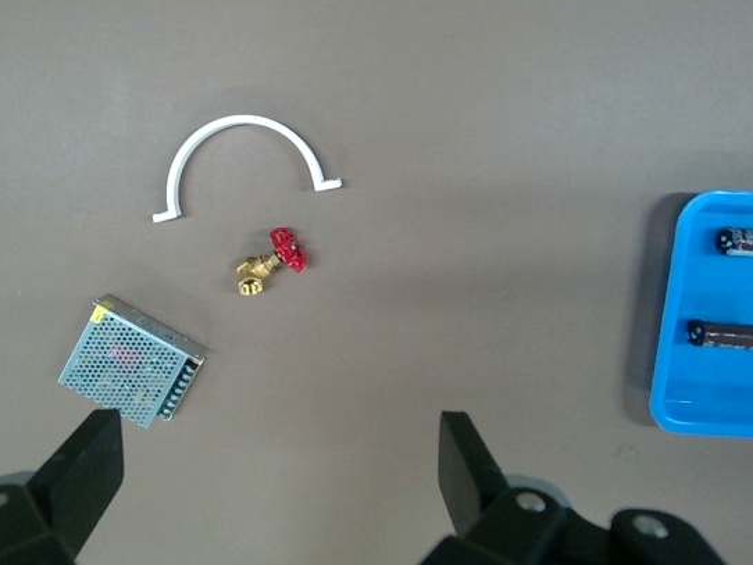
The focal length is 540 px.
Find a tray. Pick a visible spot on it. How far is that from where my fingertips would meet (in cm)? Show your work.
Where the fingertips would meet: at (280, 441), depth ≈ 16.4 cm
Tray: at (699, 315), depth ≈ 58.9 cm
Forward = object depth - fingertip depth = 58.9 - 16.4 = 42.5 cm
Right of the fingertips ≈ 43.6 cm
Down from the fingertips ≈ 2.4 cm
Distance = √(forward² + right² + down²) = √(42.5² + 43.6² + 2.4²) = 60.9 cm
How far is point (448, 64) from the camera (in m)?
0.56
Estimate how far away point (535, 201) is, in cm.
57.6
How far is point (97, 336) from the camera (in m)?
0.57
